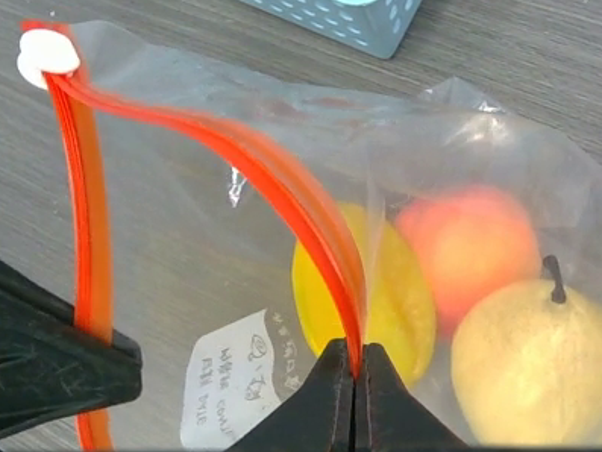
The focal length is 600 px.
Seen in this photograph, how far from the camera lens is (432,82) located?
35.9cm

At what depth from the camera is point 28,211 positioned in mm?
438

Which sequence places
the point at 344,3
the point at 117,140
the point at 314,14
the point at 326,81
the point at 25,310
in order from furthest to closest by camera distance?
the point at 117,140, the point at 326,81, the point at 314,14, the point at 344,3, the point at 25,310

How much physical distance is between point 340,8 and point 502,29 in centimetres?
10.7

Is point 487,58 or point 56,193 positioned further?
point 56,193

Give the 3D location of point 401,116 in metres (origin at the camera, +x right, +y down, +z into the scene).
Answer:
(0.060, -0.065, 0.357)

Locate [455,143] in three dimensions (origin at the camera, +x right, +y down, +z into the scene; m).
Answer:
(0.089, -0.047, 0.339)

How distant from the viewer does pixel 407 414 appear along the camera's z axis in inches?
3.66

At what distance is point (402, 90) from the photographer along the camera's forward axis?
0.36m

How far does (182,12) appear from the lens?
1.392 feet

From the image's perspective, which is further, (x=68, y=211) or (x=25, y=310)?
(x=68, y=211)

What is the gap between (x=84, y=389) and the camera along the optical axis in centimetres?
19.0

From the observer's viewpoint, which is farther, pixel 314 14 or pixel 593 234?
pixel 314 14

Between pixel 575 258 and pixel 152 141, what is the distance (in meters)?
0.27

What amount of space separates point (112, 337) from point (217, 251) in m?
0.18

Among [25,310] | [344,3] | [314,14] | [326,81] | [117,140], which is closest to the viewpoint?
[25,310]

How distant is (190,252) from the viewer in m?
0.39

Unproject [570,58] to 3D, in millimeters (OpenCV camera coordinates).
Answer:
(155, -96, 336)

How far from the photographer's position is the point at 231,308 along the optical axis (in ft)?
1.23

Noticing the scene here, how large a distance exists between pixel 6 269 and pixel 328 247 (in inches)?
4.57

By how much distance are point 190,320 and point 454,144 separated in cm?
19.5

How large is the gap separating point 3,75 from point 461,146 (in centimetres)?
33.6

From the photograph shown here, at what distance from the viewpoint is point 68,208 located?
428 mm
